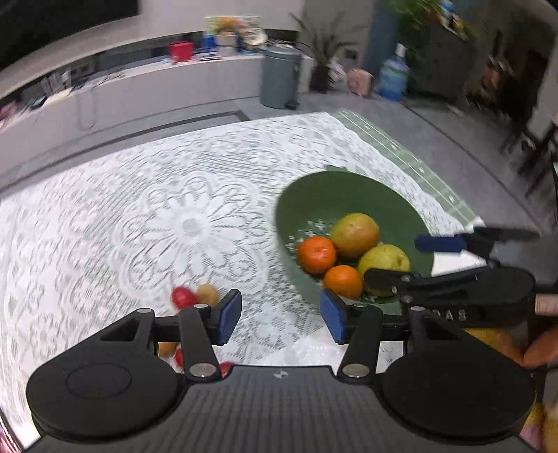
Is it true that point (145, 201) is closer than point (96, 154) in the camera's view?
Yes

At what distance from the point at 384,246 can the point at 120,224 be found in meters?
0.373

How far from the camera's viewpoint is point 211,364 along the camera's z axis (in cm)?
6.4

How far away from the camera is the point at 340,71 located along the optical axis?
185.2cm

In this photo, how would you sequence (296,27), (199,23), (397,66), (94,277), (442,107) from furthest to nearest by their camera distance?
(442,107) > (397,66) > (296,27) > (199,23) > (94,277)

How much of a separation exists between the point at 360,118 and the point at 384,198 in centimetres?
45.1

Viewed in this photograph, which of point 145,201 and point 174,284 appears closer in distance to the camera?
point 174,284

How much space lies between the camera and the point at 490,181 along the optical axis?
4.791 ft

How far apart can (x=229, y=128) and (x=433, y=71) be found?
2878 millimetres

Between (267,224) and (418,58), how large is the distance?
2746 mm

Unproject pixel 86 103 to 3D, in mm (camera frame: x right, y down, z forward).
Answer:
(-1164, -779, 1097)

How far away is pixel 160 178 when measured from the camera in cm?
41.9

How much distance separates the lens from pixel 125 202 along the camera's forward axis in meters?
0.376

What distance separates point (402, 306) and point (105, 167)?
549 millimetres

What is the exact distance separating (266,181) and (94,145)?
135.7cm

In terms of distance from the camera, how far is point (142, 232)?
0.342 m

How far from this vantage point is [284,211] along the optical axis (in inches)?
12.31

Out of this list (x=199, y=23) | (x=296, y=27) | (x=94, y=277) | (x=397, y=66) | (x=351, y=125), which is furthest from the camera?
(x=397, y=66)

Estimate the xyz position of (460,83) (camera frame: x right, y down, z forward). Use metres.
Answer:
(2.387, -1.984, 2.391)

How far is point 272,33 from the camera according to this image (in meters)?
1.568

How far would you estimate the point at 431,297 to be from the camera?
0.137 meters

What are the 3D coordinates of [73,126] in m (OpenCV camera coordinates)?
(-1.287, -0.664, 1.132)
